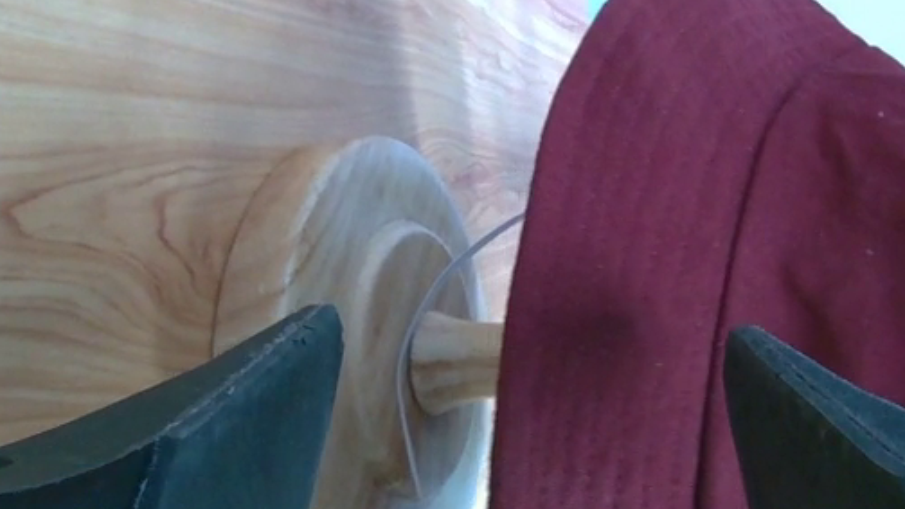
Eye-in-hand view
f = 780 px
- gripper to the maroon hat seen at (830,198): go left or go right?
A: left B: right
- B
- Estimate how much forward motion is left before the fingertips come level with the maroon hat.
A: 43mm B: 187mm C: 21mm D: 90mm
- A
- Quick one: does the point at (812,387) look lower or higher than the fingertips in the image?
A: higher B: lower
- B
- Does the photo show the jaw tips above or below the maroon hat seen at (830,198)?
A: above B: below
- B
